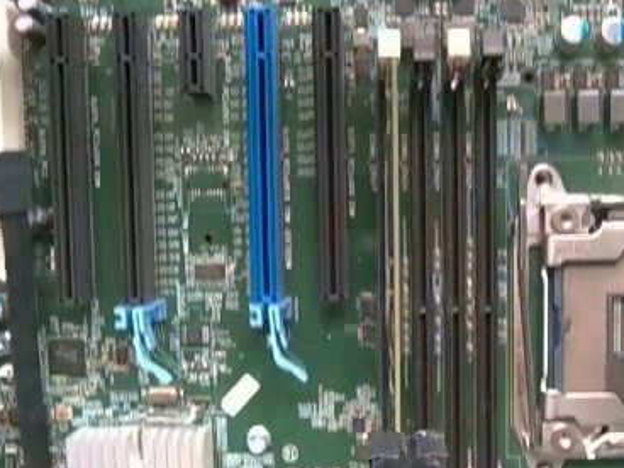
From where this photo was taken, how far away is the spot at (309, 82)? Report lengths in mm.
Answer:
213mm
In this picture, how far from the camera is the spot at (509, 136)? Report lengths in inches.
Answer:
8.2in
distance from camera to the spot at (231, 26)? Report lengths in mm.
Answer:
214mm
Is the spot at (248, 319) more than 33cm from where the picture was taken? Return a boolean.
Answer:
false
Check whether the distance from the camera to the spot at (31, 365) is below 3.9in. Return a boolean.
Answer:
false
